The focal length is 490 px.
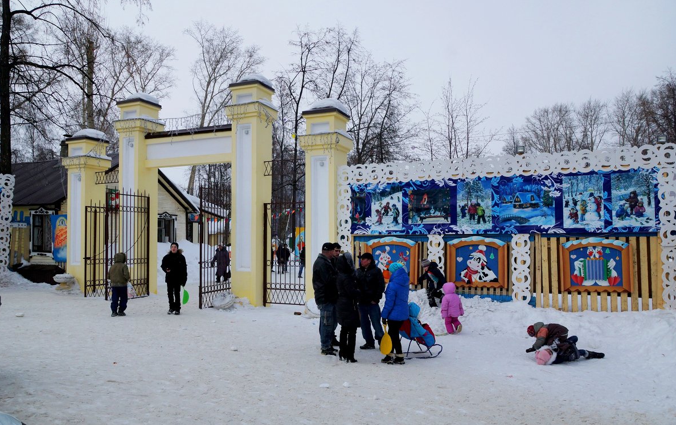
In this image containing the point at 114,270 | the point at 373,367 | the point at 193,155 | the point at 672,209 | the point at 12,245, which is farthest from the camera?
the point at 12,245

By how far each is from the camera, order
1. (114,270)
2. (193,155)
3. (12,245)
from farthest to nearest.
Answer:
(12,245)
(193,155)
(114,270)

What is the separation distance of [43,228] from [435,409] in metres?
20.5

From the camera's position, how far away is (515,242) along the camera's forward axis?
31.9ft

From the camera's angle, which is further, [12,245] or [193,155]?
[12,245]

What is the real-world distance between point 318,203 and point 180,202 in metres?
18.3

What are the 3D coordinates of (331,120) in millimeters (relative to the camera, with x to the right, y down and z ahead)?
(-147, -2163, 11495)

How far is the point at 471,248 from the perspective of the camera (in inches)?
398

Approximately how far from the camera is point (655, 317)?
8190 millimetres

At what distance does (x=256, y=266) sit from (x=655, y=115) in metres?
24.0

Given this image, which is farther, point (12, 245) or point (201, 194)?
point (12, 245)

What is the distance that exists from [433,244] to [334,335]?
3716mm

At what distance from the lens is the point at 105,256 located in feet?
42.0

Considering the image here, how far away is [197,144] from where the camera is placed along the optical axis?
13325 millimetres

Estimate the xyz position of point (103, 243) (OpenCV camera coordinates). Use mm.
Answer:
(-7494, 982, 15566)

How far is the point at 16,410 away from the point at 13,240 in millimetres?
19531

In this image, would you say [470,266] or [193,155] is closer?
[470,266]

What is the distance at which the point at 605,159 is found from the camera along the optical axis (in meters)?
9.12

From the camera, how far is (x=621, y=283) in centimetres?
887

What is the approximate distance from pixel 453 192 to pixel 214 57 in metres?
26.5

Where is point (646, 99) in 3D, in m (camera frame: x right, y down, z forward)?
(19.28, -7.09, 30.48)

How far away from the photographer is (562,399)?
17.4ft

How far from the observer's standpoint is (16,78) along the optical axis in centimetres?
1689
